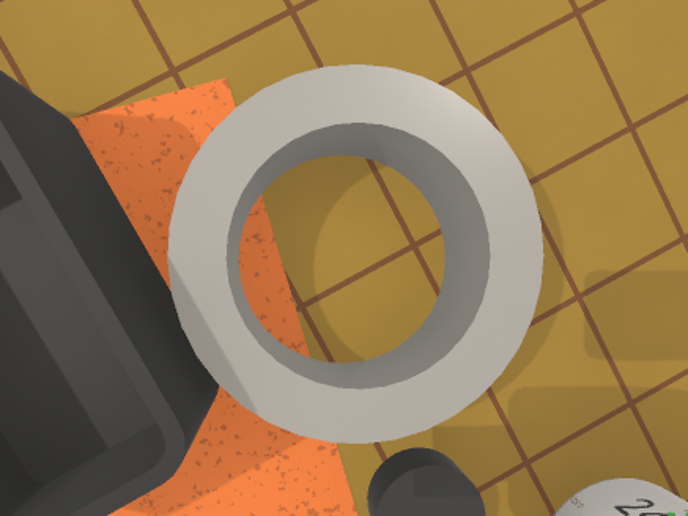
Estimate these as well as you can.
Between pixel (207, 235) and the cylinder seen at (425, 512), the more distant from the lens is the cylinder seen at (425, 512).
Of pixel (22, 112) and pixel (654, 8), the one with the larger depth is pixel (654, 8).
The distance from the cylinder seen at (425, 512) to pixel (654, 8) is 204 mm.
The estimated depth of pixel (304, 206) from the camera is 218 mm.
